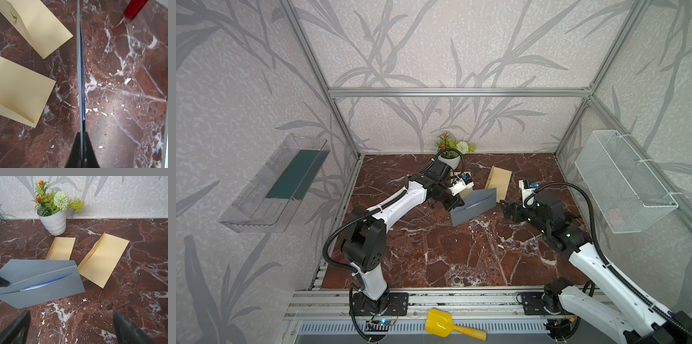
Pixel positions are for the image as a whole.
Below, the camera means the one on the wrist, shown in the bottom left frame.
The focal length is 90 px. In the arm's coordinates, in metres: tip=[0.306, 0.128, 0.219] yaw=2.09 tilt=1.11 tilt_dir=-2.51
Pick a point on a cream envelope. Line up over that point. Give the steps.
Cream envelope: at (62, 248)
Where the gripper would land: (87, 328)
Gap right in the image ≈ -0.091 m
Gap up in the image ≈ 0.281 m
Image right, in the arm's axes = (cos(yaw), sin(yaw)) = (cos(2.09), sin(2.09)) = (-0.496, 0.868)
Image up, in the arm's axes = (-sin(yaw), cos(yaw)) = (-0.868, -0.496)
Move = gap right × image right + gap up × image up = -0.091 × (-0.496, 0.868) + 0.281 × (-0.868, -0.496) = (-0.199, -0.218) m
Goal = tip + move = (0.306, 0.128) + (-0.199, -0.218) = (0.107, -0.090) m
Distance to move = √((-0.199)² + (-0.218)²) = 0.295 m
Lined up already (within 0.02 m)? 0.295 ≥ 0.02, so no
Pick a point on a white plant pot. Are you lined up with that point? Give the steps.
White plant pot: at (54, 222)
Where the gripper would land: (87, 328)
Gap right in the image ≈ -0.105 m
Gap up in the image ≈ 0.356 m
Image right, in the arm's axes = (cos(yaw), sin(yaw)) = (cos(2.09), sin(2.09)) = (-0.496, 0.868)
Image up, in the arm's axes = (-sin(yaw), cos(yaw)) = (-0.868, -0.496)
Move = gap right × image right + gap up × image up = -0.105 × (-0.496, 0.868) + 0.356 × (-0.868, -0.496) = (-0.257, -0.268) m
Goal = tip + move = (0.306, 0.128) + (-0.257, -0.268) = (0.049, -0.140) m
Distance to move = √((-0.257)² + (-0.268)²) = 0.371 m
Lined up (within 0.02 m)? 0.371 ≥ 0.02, so no
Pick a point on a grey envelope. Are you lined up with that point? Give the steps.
Grey envelope: at (41, 292)
Where the gripper would land: (87, 328)
Gap right in the image ≈ -0.111 m
Gap up in the image ≈ 0.070 m
Image right, in the arm's axes = (cos(yaw), sin(yaw)) = (cos(2.09), sin(2.09)) = (-0.496, 0.868)
Image up, in the arm's axes = (-sin(yaw), cos(yaw)) = (-0.868, -0.496)
Move = gap right × image right + gap up × image up = -0.111 × (-0.496, 0.868) + 0.070 × (-0.868, -0.496) = (-0.006, -0.131) m
Goal = tip + move = (0.306, 0.128) + (-0.006, -0.131) = (0.300, -0.003) m
Distance to move = √((-0.006)² + (-0.131)²) = 0.131 m
Lined up (within 0.02 m)? 0.131 ≥ 0.02, so no
